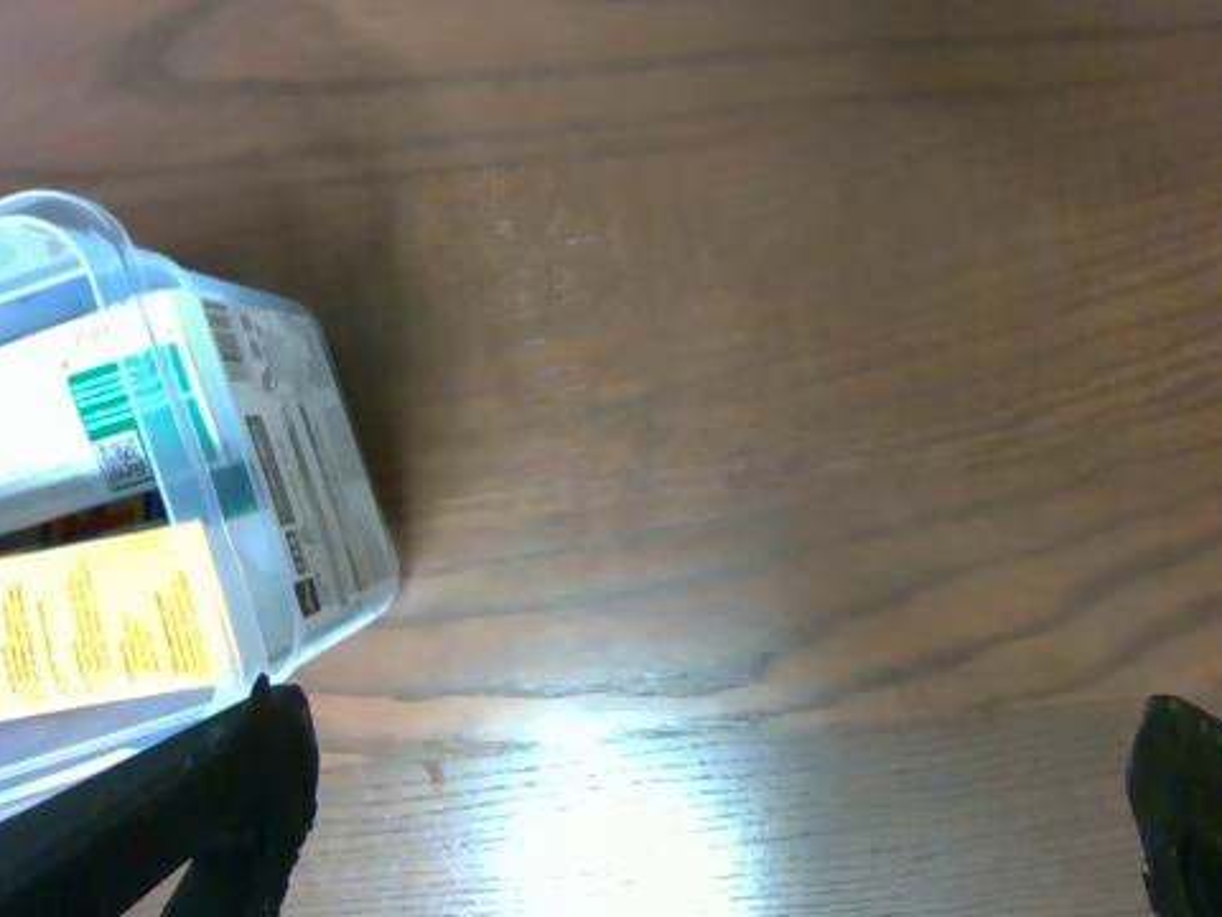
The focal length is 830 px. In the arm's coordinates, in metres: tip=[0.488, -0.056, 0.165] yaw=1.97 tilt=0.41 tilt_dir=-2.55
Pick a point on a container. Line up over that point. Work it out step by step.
Container: pixel (131, 403)
Going straight down, the gripper lands at: (767, 551)
Offset right in the picture ≈ -0.143 m
Offset up in the picture ≈ 0.044 m
Picture right, in the arm's axes = (cos(yaw), sin(yaw)) = (cos(1.97), sin(1.97)) = (-0.389, 0.921)
Picture up, in the arm's axes = (-sin(yaw), cos(yaw)) = (-0.921, -0.389)
Move = offset right × picture right + offset up × picture up = -0.143 × (-0.389, 0.921) + 0.044 × (-0.921, -0.389) = (0.015, -0.149) m
New position = tip + move = (0.488, -0.056) + (0.015, -0.149) = (0.503, -0.205) m
Length of the move = √(0.015² + (-0.149)²) = 0.150 m
Lined up to begin with (within 0.02 m)? 0.150 ≥ 0.02, so no
